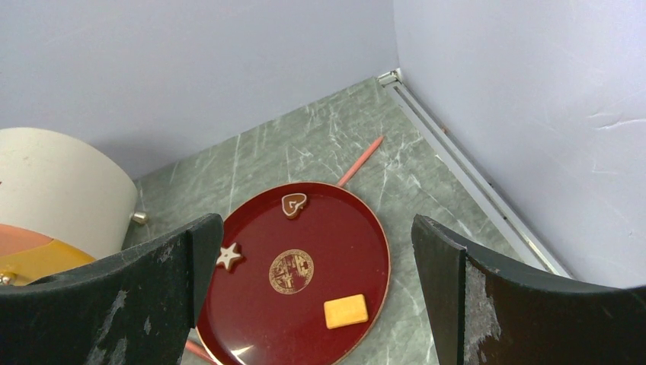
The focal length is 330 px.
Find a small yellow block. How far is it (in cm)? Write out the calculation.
Pixel: (346, 312)
Endpoints: (325, 315), (366, 307)
Size in the image = √((366 - 325)² + (315 - 307)²) = 42 px
True size ≈ 5.5 cm
Depth = focal length · true size / size in the image = 330 · 5.5 / 42 = 43.2 cm
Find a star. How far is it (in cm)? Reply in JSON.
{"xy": [229, 256], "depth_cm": 52.9}
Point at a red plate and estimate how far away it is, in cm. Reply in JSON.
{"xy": [261, 323], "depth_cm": 46.5}
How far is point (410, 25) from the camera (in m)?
0.591
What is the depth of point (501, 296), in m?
0.072
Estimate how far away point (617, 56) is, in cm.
26.2
